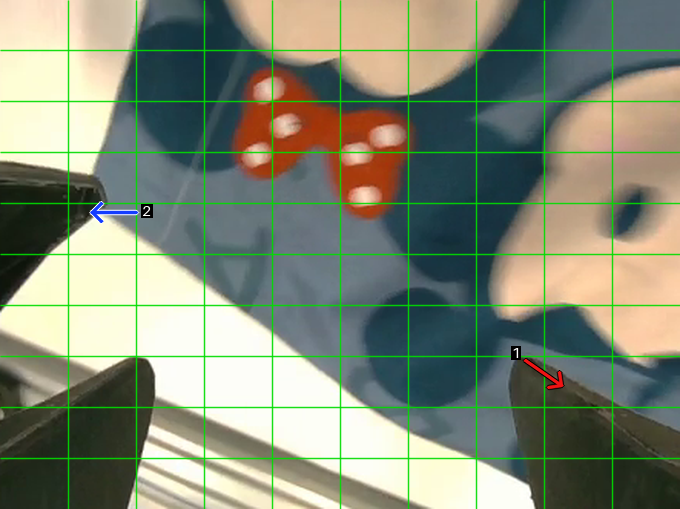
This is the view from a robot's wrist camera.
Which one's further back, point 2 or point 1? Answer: point 2
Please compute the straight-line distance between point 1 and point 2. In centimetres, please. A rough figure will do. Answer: 18 centimeters
